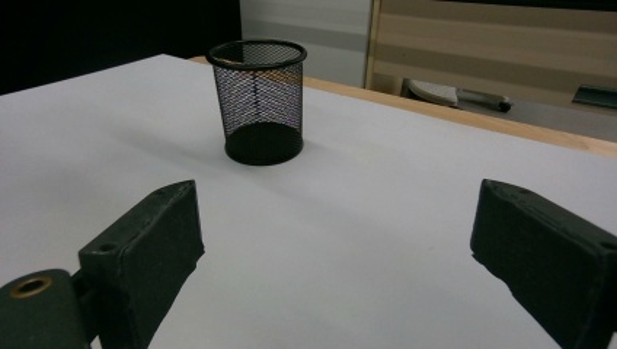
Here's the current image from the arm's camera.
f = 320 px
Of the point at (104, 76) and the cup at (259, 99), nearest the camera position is the cup at (259, 99).
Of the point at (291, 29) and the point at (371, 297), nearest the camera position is the point at (371, 297).
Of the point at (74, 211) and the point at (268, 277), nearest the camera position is the point at (268, 277).
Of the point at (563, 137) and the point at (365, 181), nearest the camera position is the point at (365, 181).
